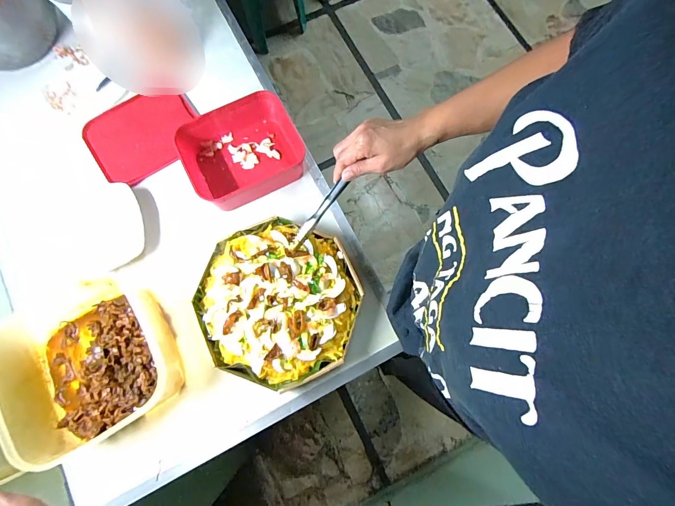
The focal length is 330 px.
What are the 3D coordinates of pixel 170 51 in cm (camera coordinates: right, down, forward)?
(-35.1, -42.4, 70.3)

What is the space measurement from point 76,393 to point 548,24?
208.5 centimetres

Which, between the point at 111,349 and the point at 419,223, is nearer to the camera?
the point at 111,349

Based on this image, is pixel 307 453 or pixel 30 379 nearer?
pixel 30 379

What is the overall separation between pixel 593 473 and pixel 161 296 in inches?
23.03

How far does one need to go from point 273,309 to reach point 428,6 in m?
1.68

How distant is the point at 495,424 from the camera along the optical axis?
0.604ft

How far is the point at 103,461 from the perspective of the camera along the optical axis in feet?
1.65

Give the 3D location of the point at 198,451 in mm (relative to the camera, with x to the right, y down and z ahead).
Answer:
(-213, 304, 511)

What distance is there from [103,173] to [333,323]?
49.9 cm

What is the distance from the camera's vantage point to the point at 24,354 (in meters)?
0.52

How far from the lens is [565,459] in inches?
5.88

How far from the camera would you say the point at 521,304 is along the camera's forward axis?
0.630ft

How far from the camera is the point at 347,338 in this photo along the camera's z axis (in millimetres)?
521

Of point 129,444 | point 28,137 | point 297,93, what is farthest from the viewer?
point 297,93

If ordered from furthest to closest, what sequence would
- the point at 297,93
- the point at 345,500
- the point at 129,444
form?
the point at 297,93 → the point at 345,500 → the point at 129,444

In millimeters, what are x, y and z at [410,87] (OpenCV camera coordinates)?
(323, -732, 1479)

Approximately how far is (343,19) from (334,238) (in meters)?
1.46

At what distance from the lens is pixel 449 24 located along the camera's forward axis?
1.53m

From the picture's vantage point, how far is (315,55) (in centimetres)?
154.4

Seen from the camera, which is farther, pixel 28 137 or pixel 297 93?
pixel 297 93

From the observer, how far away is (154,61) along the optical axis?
27.48 inches
